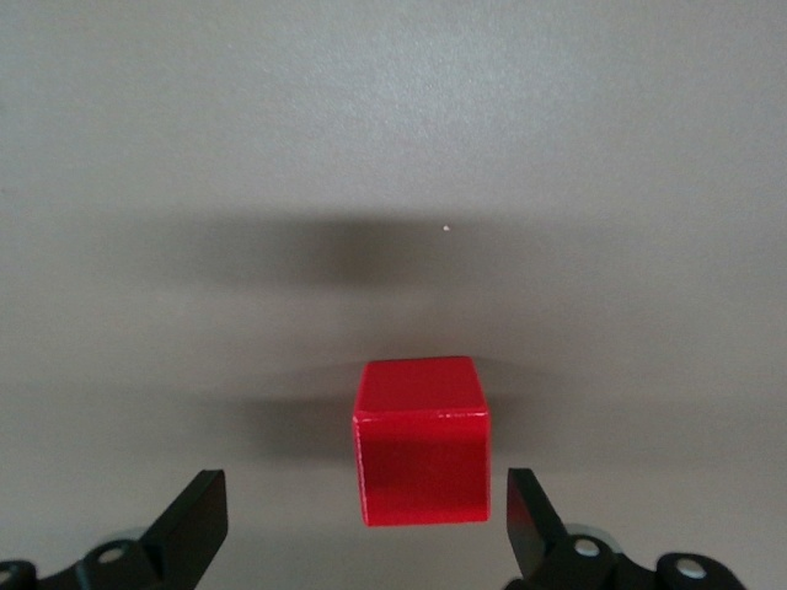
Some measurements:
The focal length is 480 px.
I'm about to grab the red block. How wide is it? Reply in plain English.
Best guess: 48 mm.
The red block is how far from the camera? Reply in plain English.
Roughly 173 mm.
